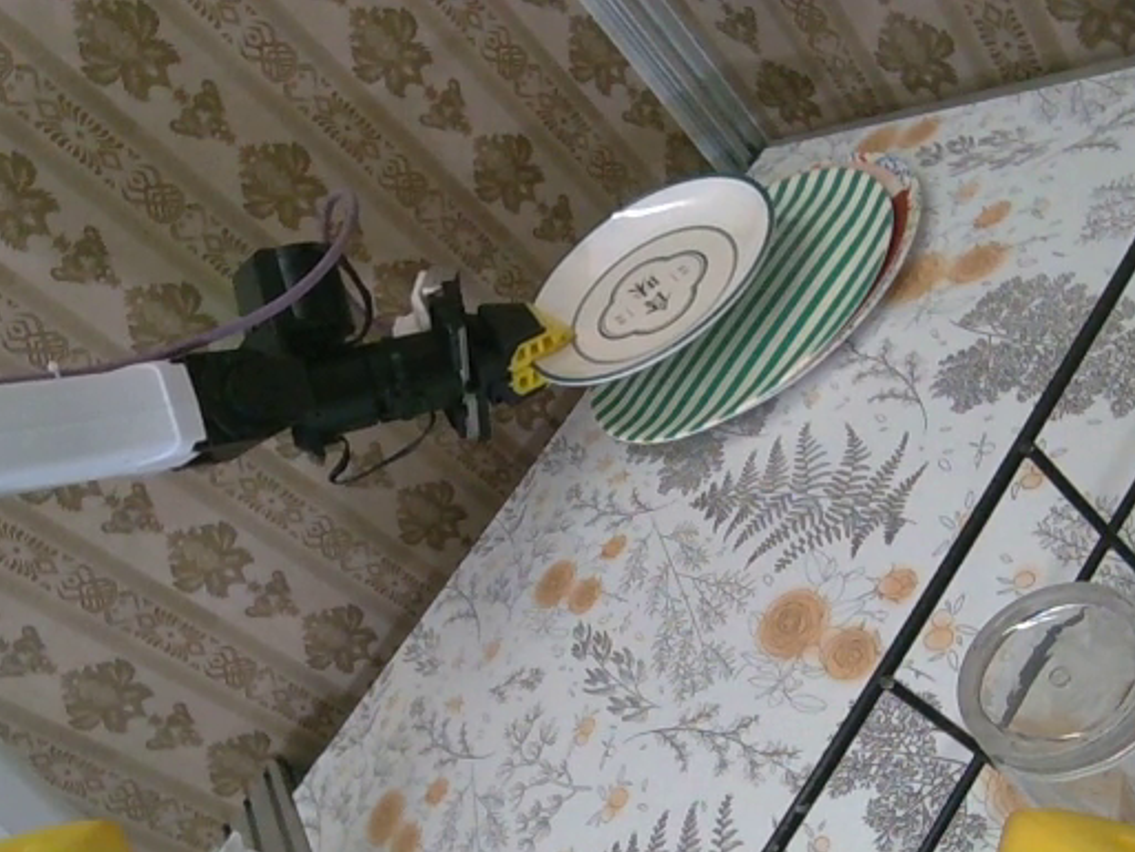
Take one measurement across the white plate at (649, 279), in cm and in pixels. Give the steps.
Actual size ~ 19.7 cm
Edge pixels: (536, 367), (763, 190)
Apparent size = sqrt((763 - 536)**2 + (367 - 190)**2) = 288 px
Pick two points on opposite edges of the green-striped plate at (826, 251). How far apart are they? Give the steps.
Actual size ~ 23.7 cm
Edge pixels: (647, 442), (872, 180)
Apparent size = sqrt((872 - 647)**2 + (442 - 180)**2) = 345 px
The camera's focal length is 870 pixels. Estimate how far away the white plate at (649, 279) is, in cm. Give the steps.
Depth = focal length * actual size / apparent size = 870 * 19.7 / 288 = 59.5 cm
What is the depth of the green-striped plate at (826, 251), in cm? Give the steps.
Depth = focal length * actual size / apparent size = 870 * 23.7 / 345 = 59.8 cm
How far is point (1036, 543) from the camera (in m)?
0.368
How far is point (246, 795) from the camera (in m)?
0.788
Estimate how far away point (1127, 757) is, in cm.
20.8
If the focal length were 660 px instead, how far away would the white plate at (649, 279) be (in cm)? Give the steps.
Depth = focal length * actual size / apparent size = 660 * 19.7 / 288 = 45.1 cm
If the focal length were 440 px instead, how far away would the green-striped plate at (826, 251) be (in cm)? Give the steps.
Depth = focal length * actual size / apparent size = 440 * 23.7 / 345 = 30.2 cm
